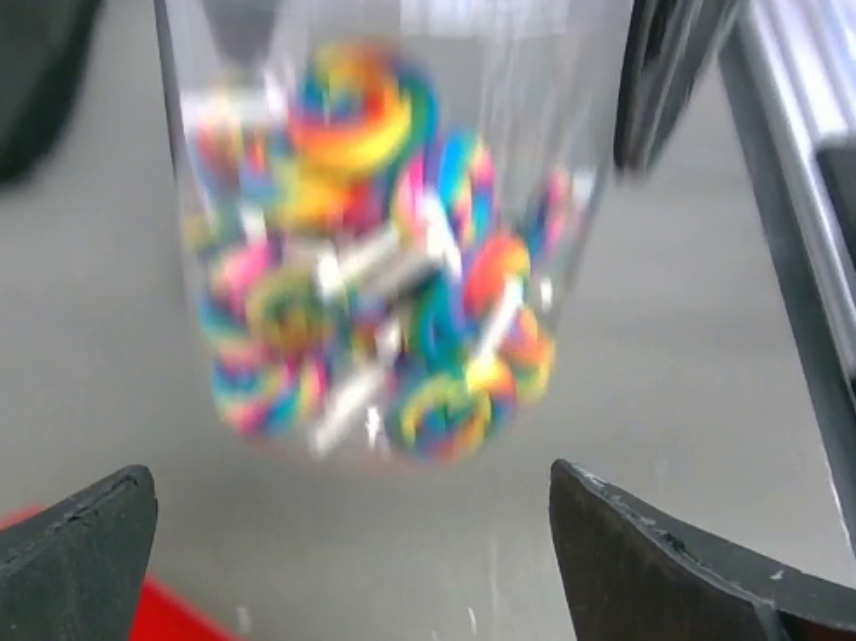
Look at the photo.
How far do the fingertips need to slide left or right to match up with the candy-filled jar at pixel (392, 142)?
0.6 centimeters to the right
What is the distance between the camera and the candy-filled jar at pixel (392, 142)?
10.0 centimeters
